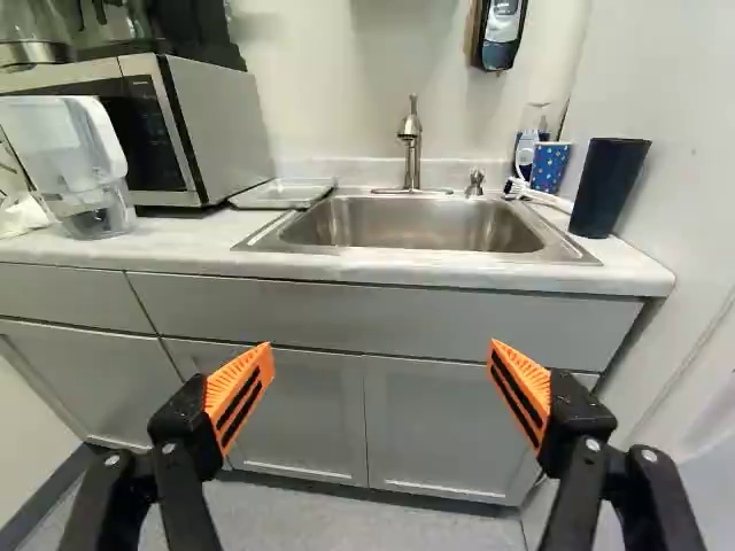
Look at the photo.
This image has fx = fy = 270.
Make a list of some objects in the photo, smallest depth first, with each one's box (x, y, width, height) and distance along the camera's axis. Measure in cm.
black cup: [568, 138, 83, 101], 44.8 cm
silver microwave: [0, 53, 274, 154], 58.1 cm
metal faucet: [372, 94, 82, 101], 60.0 cm
wall soap dispenser: [470, 0, 58, 71], 64.9 cm
blue patterned cup: [531, 141, 41, 53], 71.0 cm
white dish brush: [503, 177, 70, 38], 75.0 cm
stainless steel sink: [233, 195, 365, 69], 80.3 cm
clear plastic tray: [229, 178, 107, 32], 82.2 cm

